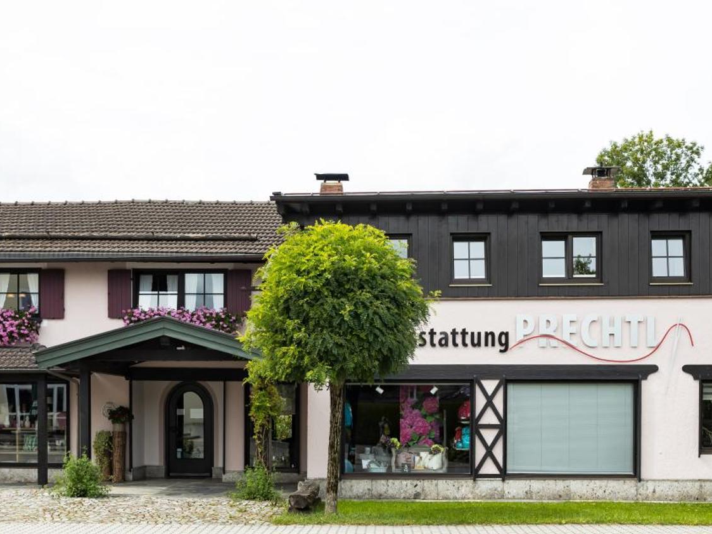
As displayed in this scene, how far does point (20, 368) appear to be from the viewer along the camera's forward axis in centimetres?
1957

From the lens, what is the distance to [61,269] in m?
21.2

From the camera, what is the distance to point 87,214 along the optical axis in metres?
23.4

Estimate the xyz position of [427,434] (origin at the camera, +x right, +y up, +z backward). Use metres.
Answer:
(1.44, -3.36, -19.16)

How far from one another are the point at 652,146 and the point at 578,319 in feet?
97.5

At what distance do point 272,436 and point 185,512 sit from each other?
15.4 feet

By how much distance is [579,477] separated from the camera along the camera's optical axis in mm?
18785

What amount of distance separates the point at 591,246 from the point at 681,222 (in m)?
1.77

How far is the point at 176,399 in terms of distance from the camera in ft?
70.9

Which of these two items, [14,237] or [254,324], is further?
[14,237]

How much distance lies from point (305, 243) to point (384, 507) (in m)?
5.17

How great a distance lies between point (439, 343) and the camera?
19.0 metres

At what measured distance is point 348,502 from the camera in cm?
1791

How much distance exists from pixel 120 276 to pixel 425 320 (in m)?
8.11

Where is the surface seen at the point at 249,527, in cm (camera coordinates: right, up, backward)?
(-167, -410, -1498)

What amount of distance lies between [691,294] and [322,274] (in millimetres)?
8070

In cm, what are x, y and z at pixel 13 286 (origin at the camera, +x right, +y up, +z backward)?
(-769, -44, -2142)

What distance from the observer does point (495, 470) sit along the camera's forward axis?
18883mm

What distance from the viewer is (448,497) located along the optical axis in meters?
18.8

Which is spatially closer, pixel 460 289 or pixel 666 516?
pixel 666 516
